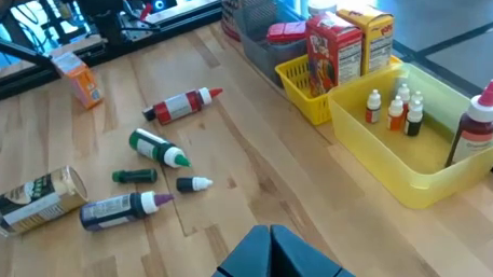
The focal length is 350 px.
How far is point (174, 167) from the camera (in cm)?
51.0
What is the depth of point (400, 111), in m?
0.455
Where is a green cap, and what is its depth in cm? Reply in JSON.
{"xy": [147, 175], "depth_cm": 49.1}
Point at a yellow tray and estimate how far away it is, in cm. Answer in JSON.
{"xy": [384, 153], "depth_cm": 37.9}
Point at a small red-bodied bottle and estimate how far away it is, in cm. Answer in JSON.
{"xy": [479, 121], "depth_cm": 34.8}
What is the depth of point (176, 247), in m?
0.418
